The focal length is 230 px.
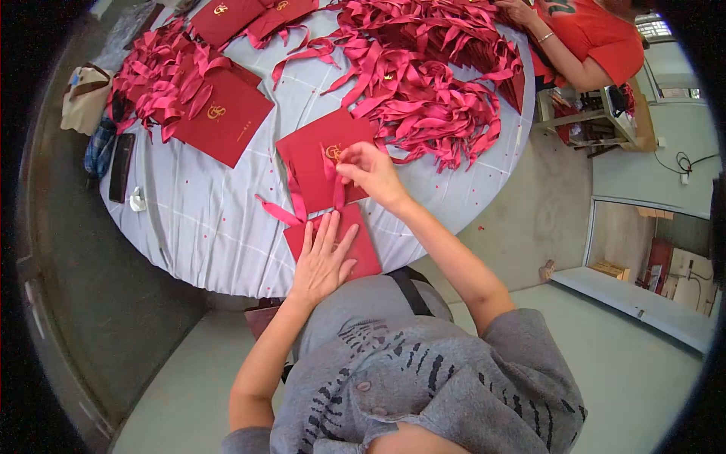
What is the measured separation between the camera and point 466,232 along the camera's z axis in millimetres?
1374

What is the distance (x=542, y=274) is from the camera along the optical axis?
1646 mm

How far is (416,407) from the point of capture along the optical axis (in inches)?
5.98

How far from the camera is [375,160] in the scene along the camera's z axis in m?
0.32

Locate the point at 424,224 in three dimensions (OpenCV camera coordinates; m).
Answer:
(0.072, -0.009, 0.317)

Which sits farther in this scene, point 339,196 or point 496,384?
point 339,196

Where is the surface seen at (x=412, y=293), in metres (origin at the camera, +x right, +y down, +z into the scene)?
(0.064, 0.103, 0.369)

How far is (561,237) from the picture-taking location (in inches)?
61.45

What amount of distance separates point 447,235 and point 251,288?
0.36 metres

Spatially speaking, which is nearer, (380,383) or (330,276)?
(380,383)

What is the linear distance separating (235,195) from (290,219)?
117mm

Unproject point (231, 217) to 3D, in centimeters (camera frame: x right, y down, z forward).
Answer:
(-25.7, -2.4, 36.9)

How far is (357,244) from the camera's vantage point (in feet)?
1.38

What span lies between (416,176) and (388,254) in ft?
0.51

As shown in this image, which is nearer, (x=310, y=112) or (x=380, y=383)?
(x=380, y=383)

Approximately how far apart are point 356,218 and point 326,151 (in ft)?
0.41

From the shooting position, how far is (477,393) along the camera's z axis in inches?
5.69

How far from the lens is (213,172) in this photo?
0.35 m

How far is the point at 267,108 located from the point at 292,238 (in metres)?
0.25

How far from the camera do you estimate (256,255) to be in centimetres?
39.0

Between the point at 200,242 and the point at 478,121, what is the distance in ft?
2.04
